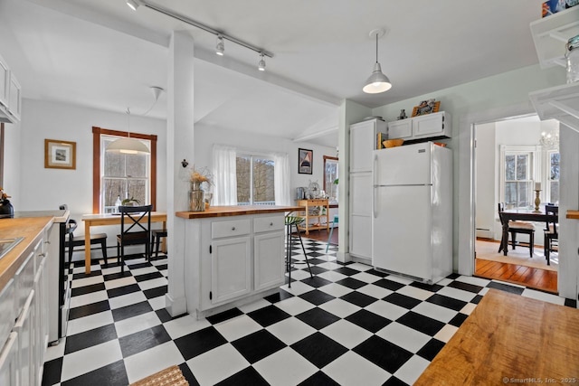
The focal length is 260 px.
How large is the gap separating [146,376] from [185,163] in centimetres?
156

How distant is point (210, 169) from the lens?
536 cm

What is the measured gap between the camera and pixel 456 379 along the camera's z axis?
0.63 m

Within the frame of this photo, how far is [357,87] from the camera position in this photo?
346 centimetres

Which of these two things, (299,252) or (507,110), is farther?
(299,252)

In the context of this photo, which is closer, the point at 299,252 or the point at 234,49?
the point at 234,49

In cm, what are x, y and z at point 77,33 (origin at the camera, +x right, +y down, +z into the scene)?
(-178, -134, 218)

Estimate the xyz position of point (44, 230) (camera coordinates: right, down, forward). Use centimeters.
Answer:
(-143, 22, 152)

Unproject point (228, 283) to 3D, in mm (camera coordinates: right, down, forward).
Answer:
(-535, 792, 2273)

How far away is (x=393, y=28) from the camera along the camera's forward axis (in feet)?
7.27

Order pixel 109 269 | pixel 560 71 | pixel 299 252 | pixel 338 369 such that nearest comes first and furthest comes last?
pixel 338 369 → pixel 560 71 → pixel 109 269 → pixel 299 252

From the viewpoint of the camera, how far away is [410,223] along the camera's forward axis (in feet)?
9.98

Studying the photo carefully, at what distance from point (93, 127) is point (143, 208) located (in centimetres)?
169

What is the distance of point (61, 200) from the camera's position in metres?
3.86

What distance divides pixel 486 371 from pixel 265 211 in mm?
1994

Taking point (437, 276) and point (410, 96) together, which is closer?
point (437, 276)

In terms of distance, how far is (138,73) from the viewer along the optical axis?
2.95 metres

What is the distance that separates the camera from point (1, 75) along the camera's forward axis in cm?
175

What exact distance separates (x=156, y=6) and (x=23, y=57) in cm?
172

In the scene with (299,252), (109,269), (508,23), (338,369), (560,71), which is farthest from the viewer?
(299,252)

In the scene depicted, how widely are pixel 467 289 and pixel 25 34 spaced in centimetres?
484

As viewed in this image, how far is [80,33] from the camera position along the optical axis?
7.16 feet

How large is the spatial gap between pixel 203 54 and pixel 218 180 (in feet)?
10.3
